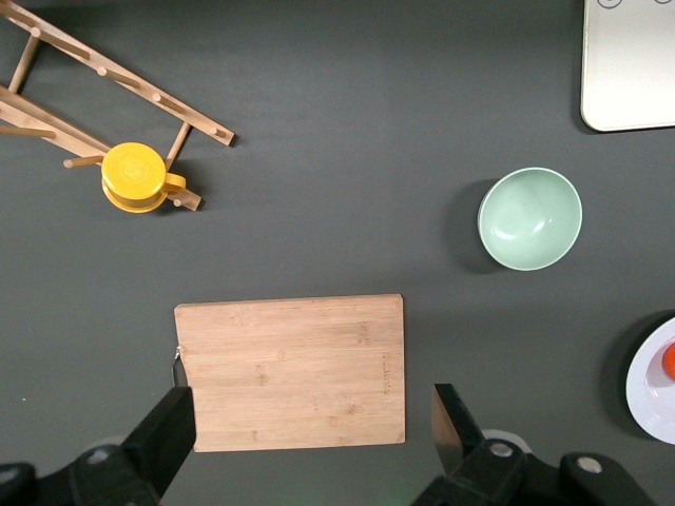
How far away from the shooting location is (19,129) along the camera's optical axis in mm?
445

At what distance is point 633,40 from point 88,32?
2.342ft

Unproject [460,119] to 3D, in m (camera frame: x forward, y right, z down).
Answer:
(0.555, 0.163, -0.188)

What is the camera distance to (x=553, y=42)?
0.54m

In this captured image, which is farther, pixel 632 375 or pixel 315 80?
pixel 632 375

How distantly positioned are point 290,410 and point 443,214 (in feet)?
1.22

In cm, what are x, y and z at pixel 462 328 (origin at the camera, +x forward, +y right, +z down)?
(61.1, 18.2, 10.6)

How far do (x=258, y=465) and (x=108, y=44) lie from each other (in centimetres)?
65.0

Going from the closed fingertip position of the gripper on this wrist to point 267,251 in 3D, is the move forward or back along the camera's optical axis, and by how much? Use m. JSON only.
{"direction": "forward", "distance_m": 0.424}

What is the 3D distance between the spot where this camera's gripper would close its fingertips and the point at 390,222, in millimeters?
439

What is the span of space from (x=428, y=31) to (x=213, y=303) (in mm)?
477

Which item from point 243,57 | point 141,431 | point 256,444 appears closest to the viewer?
point 141,431

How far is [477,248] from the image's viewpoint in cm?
58.8

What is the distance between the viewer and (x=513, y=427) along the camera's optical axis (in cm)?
64.4

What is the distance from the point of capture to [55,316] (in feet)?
1.98

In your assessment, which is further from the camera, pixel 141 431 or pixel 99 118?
pixel 99 118

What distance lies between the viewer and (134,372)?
0.62 metres

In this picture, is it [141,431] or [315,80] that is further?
[315,80]

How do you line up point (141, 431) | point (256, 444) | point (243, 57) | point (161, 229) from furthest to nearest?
point (256, 444) > point (161, 229) > point (243, 57) > point (141, 431)

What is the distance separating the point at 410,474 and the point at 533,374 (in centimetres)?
25.3

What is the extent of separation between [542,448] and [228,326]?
534mm

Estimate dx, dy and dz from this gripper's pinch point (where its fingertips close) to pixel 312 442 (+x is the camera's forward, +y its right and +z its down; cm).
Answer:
(46.9, -3.3, 22.5)

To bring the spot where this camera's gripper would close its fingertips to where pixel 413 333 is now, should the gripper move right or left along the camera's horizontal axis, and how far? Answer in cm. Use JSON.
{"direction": "right", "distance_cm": 12.0}

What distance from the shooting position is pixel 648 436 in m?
0.65

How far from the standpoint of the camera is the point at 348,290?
599mm

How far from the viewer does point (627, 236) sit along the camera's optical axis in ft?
1.92

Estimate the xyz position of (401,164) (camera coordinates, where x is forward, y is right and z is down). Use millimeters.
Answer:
(566, 84, -128)
